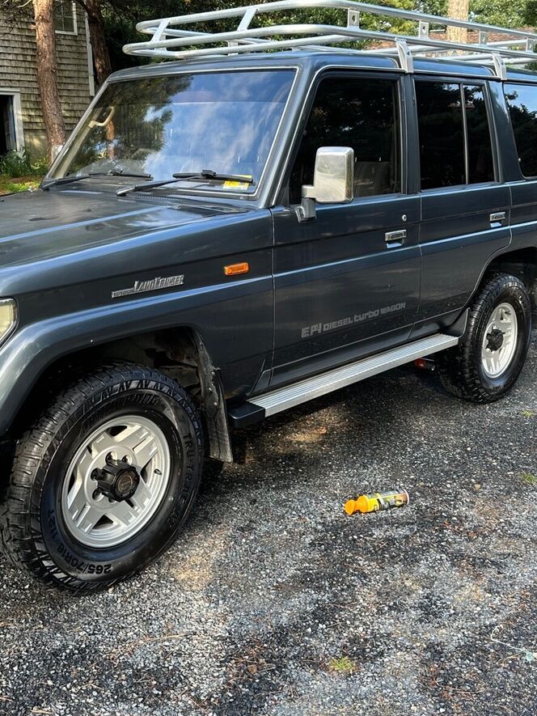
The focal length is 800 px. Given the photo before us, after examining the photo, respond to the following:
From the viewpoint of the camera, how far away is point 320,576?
134 inches

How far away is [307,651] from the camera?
2.93 meters

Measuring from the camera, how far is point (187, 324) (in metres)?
3.27

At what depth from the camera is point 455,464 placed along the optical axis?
4533mm

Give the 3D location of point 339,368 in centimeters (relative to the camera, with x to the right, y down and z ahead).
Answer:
(38, 5, 425)

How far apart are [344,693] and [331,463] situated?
6.00 feet

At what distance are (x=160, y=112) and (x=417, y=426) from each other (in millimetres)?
2483

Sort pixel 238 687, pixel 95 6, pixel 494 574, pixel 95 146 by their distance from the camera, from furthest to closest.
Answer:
pixel 95 6
pixel 95 146
pixel 494 574
pixel 238 687

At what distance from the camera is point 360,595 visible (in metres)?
3.28

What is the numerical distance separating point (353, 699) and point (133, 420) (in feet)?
4.25

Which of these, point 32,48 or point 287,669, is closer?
point 287,669

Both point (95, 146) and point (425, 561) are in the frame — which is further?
point (95, 146)

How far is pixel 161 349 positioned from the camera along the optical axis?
3488 millimetres

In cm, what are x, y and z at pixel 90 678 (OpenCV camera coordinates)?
(-61, 110, 278)

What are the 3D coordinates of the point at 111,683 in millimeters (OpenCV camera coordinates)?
(-536, 1103, 2755)

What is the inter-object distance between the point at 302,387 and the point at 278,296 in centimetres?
54

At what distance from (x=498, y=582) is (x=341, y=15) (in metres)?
20.0

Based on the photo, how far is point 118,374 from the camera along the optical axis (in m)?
3.08

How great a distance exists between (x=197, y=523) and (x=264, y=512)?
1.11 ft

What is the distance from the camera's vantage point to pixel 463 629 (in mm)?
3096

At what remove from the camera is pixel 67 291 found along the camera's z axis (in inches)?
112

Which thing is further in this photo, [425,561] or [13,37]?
[13,37]

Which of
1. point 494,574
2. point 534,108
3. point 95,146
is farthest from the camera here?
point 534,108
